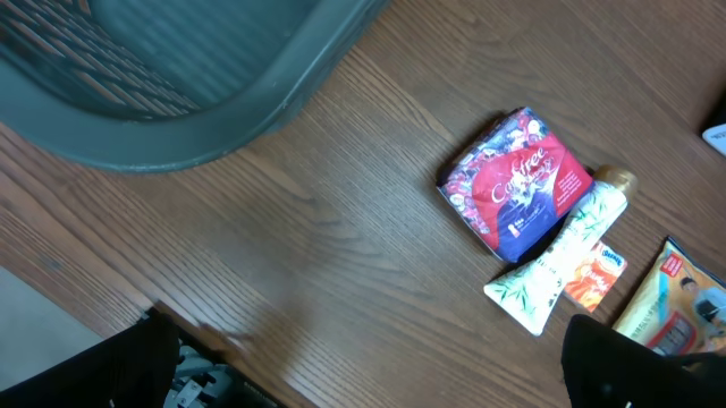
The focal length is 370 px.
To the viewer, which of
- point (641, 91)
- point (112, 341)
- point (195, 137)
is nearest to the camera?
point (112, 341)

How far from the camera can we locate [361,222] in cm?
42.2

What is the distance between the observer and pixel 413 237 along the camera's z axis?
430mm

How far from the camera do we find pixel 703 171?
47.4 centimetres

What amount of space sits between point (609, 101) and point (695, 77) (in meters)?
0.125

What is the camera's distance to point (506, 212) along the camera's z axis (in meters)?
0.377

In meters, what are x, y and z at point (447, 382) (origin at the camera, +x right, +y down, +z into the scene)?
(0.099, 0.214, 0.442)

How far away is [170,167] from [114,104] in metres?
0.080

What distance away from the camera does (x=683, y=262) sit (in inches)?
18.62

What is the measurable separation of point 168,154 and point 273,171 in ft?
0.756

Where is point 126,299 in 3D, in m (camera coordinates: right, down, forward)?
(-0.258, 0.102, 0.394)

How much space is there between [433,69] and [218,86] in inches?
9.53

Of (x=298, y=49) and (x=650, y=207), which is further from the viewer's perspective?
(x=650, y=207)

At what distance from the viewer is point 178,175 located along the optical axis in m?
0.397

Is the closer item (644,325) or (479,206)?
(479,206)

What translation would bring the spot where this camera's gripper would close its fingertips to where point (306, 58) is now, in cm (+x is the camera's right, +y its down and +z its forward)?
(-2.9, -10.8, 9.1)

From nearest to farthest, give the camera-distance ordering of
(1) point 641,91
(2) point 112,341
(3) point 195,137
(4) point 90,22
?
(2) point 112,341
(3) point 195,137
(4) point 90,22
(1) point 641,91

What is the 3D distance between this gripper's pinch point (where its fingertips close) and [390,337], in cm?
35.9

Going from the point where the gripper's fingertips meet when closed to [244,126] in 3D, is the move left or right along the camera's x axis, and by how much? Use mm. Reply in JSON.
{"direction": "left", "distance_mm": 59}

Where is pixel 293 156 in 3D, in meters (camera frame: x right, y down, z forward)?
(-0.080, -0.053, 0.410)

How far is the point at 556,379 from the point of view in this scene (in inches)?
18.08

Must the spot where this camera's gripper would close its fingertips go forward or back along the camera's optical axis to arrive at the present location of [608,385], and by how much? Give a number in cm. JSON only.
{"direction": "back", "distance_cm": 1.8}

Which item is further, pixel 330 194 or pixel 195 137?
pixel 330 194

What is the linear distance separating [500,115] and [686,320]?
36.9cm

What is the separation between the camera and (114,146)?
0.577 ft

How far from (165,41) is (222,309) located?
0.976ft

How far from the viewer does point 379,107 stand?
41.9cm
